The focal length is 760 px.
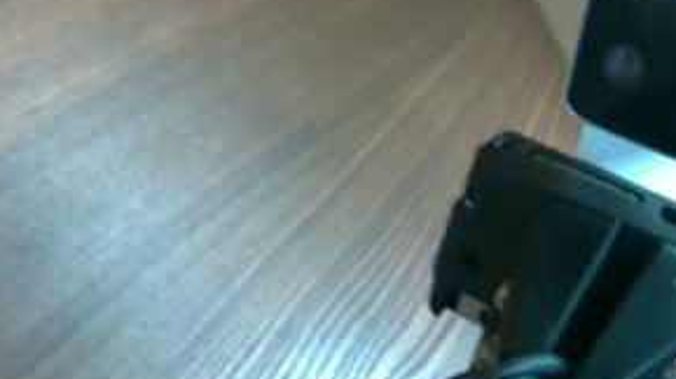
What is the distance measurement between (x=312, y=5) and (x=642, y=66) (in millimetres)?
384

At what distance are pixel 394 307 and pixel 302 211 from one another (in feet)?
0.307

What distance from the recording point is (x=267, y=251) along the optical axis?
1.353ft

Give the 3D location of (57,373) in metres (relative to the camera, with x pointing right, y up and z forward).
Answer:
(-0.113, -0.074, 0.297)

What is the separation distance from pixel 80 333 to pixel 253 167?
0.148 metres

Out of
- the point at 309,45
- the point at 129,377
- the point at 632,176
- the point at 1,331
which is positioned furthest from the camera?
the point at 309,45

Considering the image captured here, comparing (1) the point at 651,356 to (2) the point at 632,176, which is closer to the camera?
(1) the point at 651,356

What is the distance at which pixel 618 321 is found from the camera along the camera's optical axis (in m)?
0.162

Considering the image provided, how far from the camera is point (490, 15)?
29.49 inches

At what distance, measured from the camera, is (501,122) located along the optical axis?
69.8 centimetres

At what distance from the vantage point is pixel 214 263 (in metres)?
0.381

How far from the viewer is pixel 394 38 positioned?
593 mm

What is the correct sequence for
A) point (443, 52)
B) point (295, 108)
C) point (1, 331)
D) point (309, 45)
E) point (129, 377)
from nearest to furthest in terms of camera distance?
1. point (1, 331)
2. point (129, 377)
3. point (295, 108)
4. point (309, 45)
5. point (443, 52)

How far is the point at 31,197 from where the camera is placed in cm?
31.5

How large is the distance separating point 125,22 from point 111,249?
0.123 metres

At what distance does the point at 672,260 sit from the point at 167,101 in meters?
0.283

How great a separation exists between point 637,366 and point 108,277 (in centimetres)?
23.7

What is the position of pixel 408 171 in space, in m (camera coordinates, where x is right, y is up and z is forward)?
(0.050, 0.012, 0.548)

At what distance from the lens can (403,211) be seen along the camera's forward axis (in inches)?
20.74

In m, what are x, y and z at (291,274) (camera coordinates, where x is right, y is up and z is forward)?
(-0.026, -0.048, 0.421)

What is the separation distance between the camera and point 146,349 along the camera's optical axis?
0.333m

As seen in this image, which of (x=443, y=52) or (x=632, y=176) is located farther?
(x=443, y=52)

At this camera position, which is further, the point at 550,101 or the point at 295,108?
the point at 550,101
